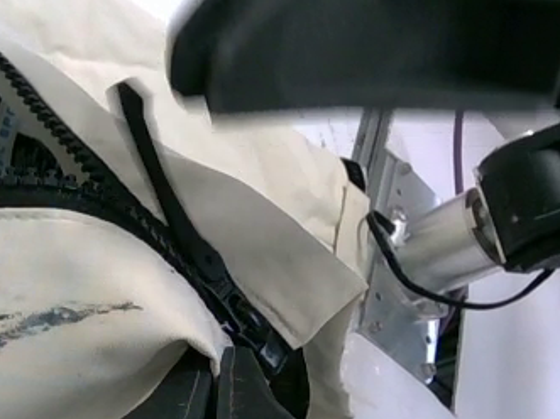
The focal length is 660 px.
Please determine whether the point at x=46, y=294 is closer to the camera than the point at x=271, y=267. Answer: yes
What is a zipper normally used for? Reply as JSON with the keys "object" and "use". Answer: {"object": "zipper", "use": "joining two edges of fabric so an opening can be closed and opened again"}
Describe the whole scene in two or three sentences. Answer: A close view shows cream fabric with a black zipper running through it and a black pull tab hanging from the slider. A blurry black shape, probably part of the gripper, covers the top of the view. On the right, a silver cylinder with a black end and a black cable sits near a metal frame, against a white surface.
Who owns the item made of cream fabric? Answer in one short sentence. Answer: I can't tell from the photo who owns it.
